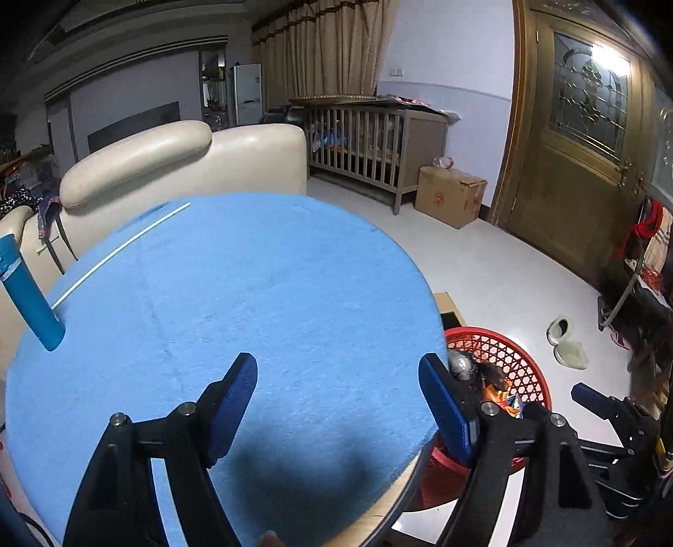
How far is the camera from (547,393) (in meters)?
0.29

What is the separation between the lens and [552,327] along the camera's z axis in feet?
3.44

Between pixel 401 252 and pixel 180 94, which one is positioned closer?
pixel 401 252

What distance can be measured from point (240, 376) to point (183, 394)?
22.8 centimetres

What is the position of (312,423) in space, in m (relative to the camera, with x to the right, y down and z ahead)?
(-0.024, 0.136, 0.238)

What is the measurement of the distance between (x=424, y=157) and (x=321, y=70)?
1.94m

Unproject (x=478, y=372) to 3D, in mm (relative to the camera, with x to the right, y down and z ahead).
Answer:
(232, 134, 357)

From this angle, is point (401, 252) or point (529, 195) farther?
point (529, 195)

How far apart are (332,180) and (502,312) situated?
2.07m

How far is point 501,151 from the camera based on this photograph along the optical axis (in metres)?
1.60

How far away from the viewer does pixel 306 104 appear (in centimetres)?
195.1

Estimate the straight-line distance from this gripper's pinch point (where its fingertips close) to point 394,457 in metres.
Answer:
0.16

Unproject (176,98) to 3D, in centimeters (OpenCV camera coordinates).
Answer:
(-259.3, -311.1, 273.1)

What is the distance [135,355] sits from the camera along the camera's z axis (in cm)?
27.9

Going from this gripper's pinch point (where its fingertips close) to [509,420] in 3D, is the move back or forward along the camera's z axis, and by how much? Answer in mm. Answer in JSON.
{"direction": "back", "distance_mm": 68}

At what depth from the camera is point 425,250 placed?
5.276 ft

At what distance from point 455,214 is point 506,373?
5.672ft

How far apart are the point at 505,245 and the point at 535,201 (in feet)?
1.68

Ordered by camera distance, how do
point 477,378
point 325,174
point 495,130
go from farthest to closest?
1. point 325,174
2. point 495,130
3. point 477,378

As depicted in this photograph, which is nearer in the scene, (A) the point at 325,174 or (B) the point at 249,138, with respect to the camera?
(B) the point at 249,138

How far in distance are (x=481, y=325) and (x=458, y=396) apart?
1.26 metres

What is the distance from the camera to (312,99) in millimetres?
1832

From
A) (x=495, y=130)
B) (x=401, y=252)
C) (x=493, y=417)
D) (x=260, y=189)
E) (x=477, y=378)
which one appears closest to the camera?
(x=493, y=417)

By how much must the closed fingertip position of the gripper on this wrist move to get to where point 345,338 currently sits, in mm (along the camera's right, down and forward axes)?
(12, 27, 191)

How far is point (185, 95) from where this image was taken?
110.75 inches

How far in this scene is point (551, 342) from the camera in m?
1.01

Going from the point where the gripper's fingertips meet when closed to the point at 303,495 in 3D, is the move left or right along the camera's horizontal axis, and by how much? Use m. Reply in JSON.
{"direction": "left", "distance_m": 0.029}
